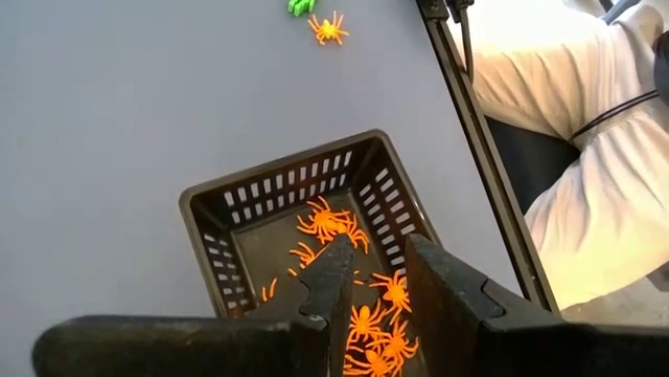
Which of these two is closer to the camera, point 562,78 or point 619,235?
point 619,235

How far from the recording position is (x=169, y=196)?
0.206 m

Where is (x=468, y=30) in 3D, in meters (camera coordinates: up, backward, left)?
(0.126, -0.264, -0.103)

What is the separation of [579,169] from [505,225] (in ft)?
1.590

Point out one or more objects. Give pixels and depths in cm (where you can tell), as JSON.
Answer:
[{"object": "green trinket", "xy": [301, 7]}, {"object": "loose orange spider", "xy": [328, 29], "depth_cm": 26.4}, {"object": "orange tray", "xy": [214, 226], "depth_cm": 17.6}]

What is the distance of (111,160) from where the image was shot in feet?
0.676

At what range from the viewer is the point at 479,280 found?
0.071 m

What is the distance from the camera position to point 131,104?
0.720ft

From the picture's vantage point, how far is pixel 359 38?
272 millimetres

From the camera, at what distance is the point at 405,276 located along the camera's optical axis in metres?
0.204

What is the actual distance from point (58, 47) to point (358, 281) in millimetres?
249

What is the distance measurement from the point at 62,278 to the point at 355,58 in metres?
0.239

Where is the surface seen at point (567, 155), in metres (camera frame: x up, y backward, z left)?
(0.075, -0.691, -0.472)

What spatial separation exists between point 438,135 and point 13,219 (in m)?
0.273

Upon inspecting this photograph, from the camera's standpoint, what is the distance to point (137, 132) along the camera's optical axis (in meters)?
0.215

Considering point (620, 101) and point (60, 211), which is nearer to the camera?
point (60, 211)

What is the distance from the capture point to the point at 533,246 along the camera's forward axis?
24.0 cm
